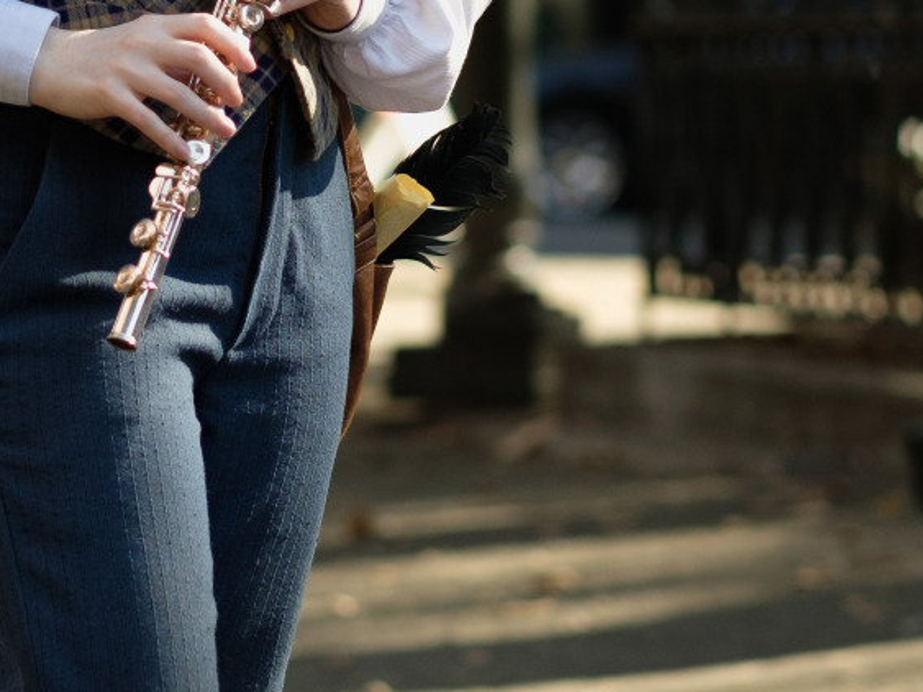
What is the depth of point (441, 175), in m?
3.744
